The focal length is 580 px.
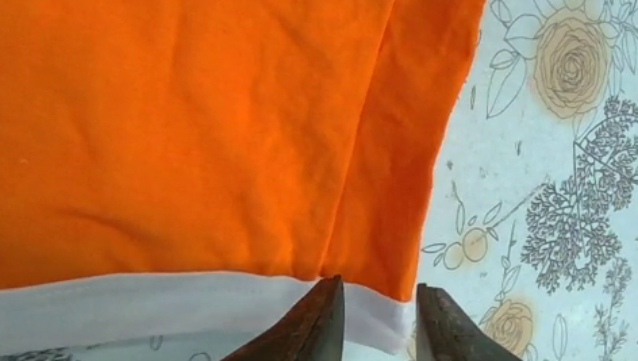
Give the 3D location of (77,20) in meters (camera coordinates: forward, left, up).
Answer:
(0.137, 0.052, 0.034)

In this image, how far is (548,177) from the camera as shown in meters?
0.217

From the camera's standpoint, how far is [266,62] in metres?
0.156

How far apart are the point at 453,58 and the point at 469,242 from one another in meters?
0.070

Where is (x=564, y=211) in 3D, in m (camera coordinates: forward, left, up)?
(0.222, -0.098, -0.012)

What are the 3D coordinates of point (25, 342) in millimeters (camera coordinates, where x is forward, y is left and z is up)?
(144, 70, -39)

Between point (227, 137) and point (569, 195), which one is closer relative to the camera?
point (227, 137)

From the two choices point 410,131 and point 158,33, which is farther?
point 410,131

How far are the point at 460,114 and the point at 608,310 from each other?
123mm

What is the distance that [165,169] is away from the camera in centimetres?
14.8

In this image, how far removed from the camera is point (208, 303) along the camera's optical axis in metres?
0.157

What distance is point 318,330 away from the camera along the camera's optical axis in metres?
0.104

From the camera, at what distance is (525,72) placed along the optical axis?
0.673ft

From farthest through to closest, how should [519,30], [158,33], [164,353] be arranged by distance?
[519,30] > [164,353] > [158,33]

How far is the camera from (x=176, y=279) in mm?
152

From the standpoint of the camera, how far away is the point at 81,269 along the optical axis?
0.148 m

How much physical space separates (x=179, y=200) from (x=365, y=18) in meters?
0.071

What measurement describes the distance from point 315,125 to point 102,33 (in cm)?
5.6

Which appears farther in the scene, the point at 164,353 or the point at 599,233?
the point at 599,233

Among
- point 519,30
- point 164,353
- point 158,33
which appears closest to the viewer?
point 158,33

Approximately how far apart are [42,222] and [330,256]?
0.240ft

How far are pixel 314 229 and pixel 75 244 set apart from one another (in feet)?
0.198

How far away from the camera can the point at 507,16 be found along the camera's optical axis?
0.199 m
